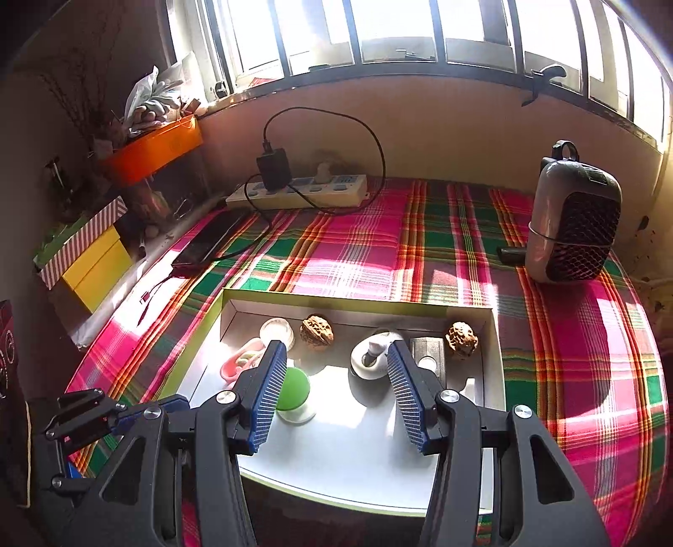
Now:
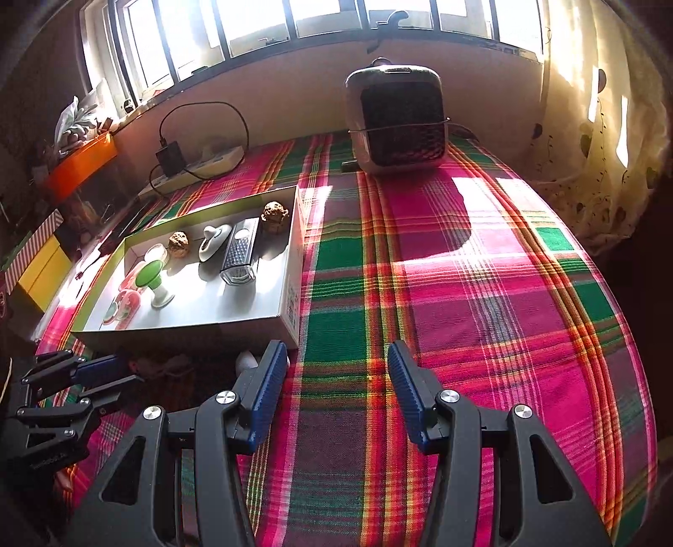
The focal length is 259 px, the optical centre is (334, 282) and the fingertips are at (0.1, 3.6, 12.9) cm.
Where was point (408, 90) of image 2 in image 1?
[602, 206]
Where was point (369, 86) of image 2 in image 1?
[574, 193]
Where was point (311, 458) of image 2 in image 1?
out of view
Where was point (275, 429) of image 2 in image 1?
out of view
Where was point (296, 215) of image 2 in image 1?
[493, 354]
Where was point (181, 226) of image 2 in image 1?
[319, 306]
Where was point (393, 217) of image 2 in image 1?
[560, 357]
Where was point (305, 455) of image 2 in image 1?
out of view
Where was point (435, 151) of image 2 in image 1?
[595, 271]
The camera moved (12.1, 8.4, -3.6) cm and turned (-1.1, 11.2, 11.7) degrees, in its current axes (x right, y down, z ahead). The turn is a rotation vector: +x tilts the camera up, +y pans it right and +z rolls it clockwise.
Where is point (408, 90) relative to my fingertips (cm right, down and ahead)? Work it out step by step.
Same point in image 1: (602, 206)
Lens distortion: too large to triangulate
Depth ≈ 21.0 cm
Right of the camera ≈ 7.8 cm
Down from the camera ≈ -20.2 cm
From the fingertips = (right, down, depth) − fingertips = (7.8, -20.2, 21.0) − (0.1, 3.6, 12.9) = (7.7, -23.8, 8.1) cm
Would closing now pinch that exact spot? no
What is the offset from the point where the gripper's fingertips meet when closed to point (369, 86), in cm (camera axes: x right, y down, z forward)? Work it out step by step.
Same point in image 1: (574, 193)
Lens distortion: too large to triangulate
Depth ≈ 20.9 cm
Right of the camera ≈ 3.6 cm
Down from the camera ≈ -20.2 cm
From the fingertips = (right, down, depth) − fingertips = (3.6, -20.2, 20.9) − (0.1, 3.6, 12.9) = (3.5, -23.8, 8.0) cm
Would closing now pinch that exact spot? no
